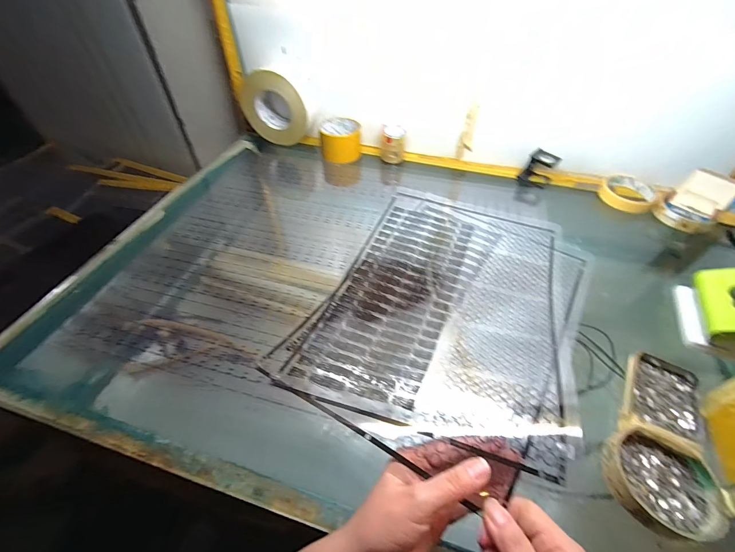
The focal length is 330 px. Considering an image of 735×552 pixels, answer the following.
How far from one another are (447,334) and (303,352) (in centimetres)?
16.9

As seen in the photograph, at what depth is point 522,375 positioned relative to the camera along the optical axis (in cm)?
31.7

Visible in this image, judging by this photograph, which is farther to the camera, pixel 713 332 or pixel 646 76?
pixel 646 76

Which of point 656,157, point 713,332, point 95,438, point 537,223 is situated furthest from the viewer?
point 656,157

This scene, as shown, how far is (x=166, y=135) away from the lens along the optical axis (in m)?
1.080

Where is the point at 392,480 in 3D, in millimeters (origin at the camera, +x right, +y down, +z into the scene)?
(19, 158, 253)

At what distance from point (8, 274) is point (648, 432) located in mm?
1225

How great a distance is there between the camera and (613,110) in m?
0.631

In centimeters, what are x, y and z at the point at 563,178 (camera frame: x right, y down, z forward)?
(37.7, -18.7, 63.0)

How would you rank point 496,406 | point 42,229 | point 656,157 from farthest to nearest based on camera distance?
point 42,229
point 656,157
point 496,406

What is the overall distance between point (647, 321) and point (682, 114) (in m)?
0.458

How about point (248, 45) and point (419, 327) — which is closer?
point (419, 327)

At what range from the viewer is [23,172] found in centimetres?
102.2

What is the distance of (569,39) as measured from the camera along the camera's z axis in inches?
24.66

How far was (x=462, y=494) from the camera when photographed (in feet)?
0.781

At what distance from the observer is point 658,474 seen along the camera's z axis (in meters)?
0.299

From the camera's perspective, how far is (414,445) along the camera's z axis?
0.269 meters

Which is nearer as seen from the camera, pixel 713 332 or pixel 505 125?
pixel 713 332

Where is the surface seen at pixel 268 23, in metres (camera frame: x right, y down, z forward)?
(-0.185, -0.470, 0.609)

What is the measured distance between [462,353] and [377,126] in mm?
542

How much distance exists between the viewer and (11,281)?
77.6 cm

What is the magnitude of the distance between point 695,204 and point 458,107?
446 mm

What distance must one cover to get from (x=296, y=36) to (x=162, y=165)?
0.808 m
